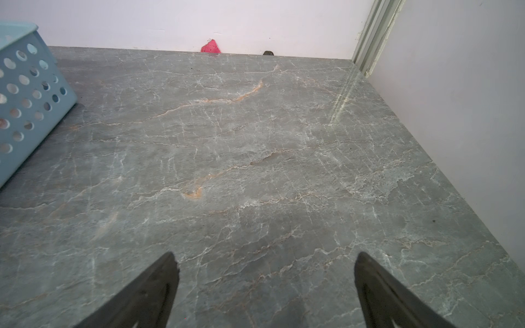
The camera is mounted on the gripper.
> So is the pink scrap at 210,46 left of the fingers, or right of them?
left
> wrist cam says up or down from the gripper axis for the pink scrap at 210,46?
up
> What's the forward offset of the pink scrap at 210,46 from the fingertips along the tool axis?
35.4 cm
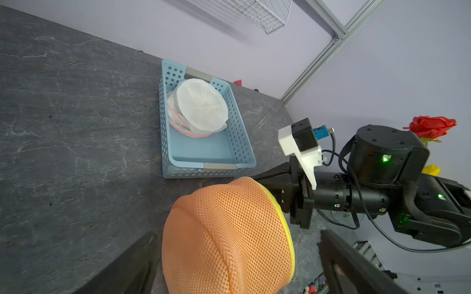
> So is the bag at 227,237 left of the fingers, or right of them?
left
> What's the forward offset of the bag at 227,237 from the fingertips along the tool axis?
5.0 cm
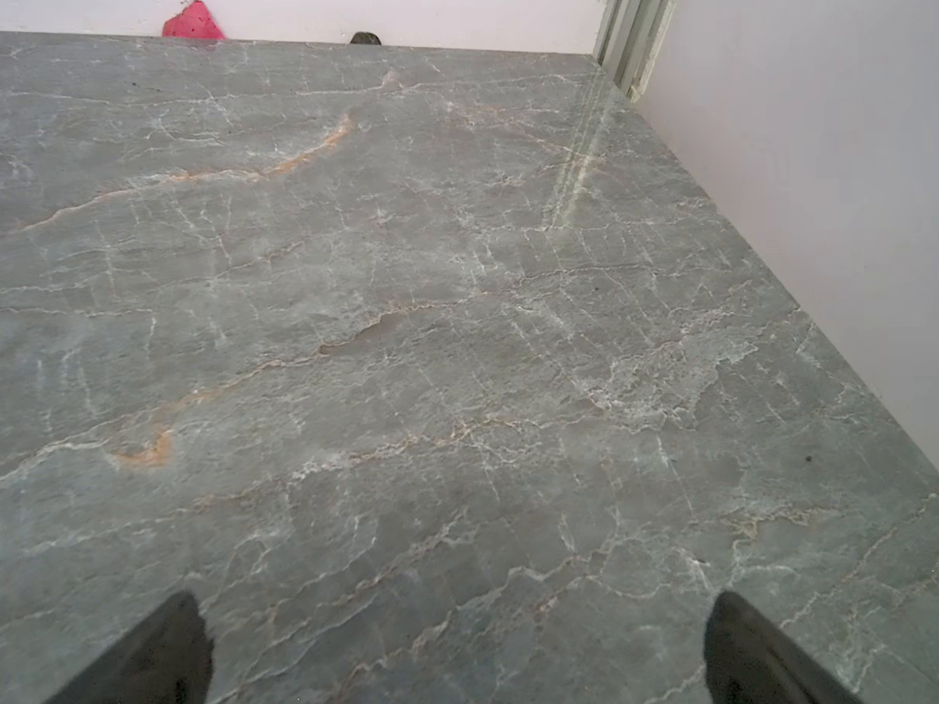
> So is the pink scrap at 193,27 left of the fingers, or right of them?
left
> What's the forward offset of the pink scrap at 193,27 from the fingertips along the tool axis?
33.6 cm
